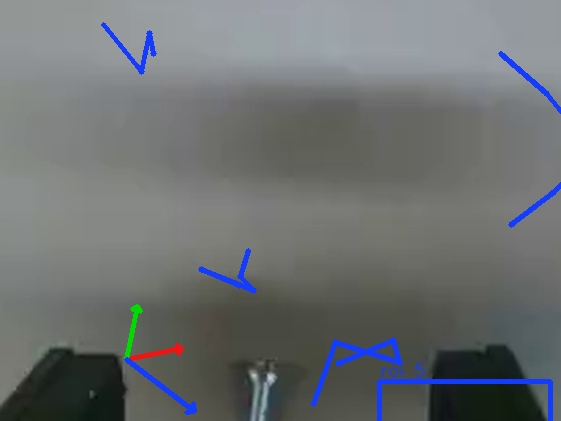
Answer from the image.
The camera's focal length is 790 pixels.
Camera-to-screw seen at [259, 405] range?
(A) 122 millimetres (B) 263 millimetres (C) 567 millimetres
(B) 263 millimetres
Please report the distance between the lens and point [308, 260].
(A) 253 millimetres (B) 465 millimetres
(A) 253 millimetres
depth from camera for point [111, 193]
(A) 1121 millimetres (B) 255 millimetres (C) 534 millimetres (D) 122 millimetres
(B) 255 millimetres
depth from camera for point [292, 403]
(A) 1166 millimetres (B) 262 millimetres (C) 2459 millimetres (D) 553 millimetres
(B) 262 millimetres
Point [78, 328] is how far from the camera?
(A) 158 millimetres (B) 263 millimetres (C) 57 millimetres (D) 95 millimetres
(B) 263 millimetres
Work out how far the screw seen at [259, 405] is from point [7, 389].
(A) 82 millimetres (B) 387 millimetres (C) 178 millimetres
(A) 82 millimetres
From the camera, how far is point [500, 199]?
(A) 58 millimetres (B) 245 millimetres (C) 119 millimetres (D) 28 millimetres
(B) 245 millimetres
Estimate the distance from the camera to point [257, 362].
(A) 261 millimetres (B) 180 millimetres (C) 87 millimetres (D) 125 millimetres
(A) 261 millimetres
